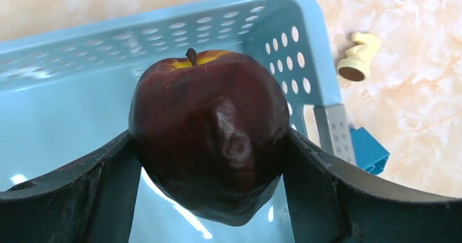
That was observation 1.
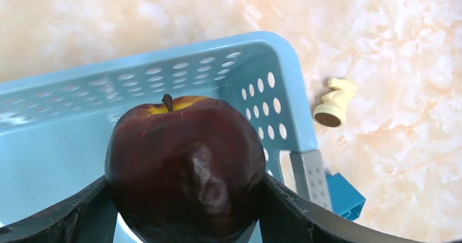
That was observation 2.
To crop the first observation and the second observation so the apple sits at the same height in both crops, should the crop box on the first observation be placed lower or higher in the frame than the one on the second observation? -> higher
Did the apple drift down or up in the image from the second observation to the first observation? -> up
